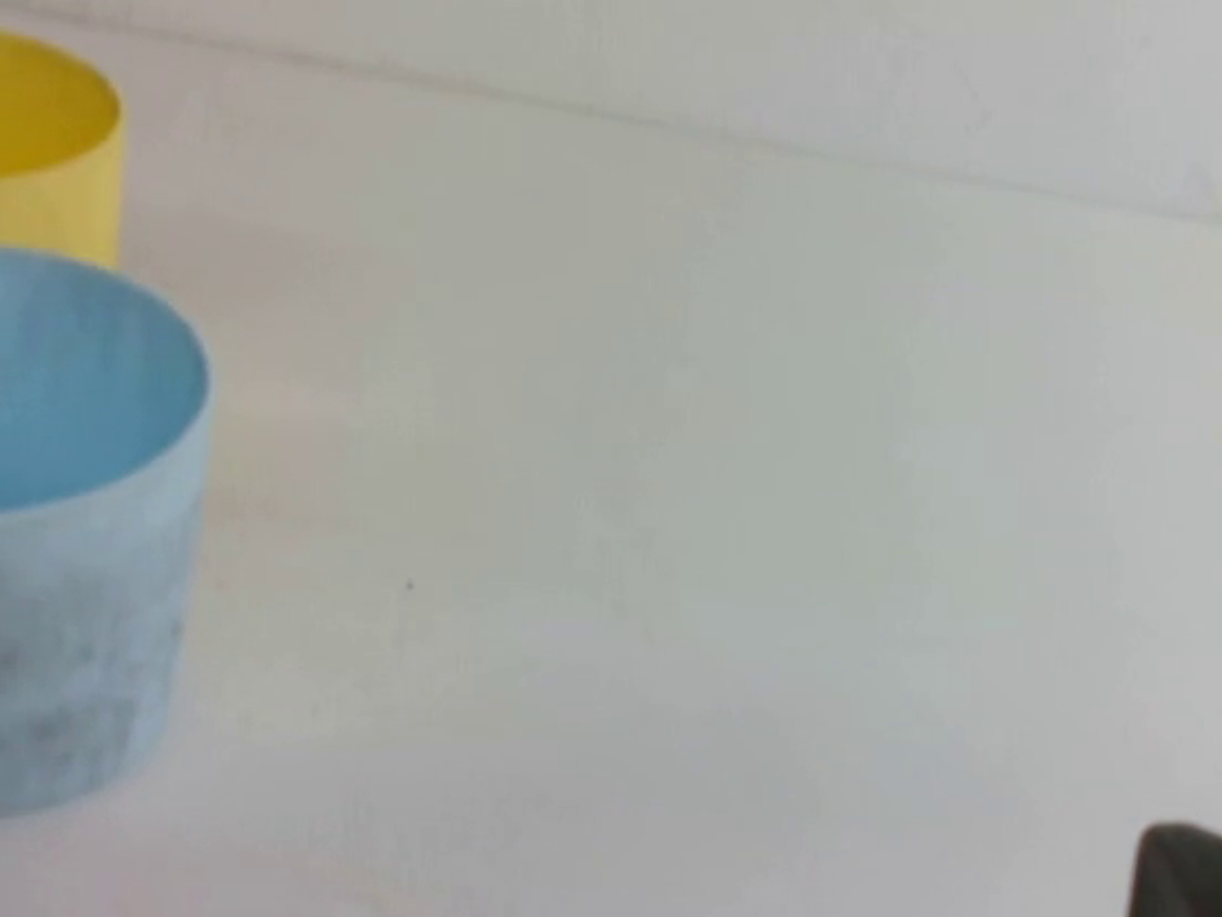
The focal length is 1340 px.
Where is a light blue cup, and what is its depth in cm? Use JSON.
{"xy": [80, 532], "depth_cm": 20.7}
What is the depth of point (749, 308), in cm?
47.6
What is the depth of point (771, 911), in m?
0.287
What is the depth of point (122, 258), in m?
0.412
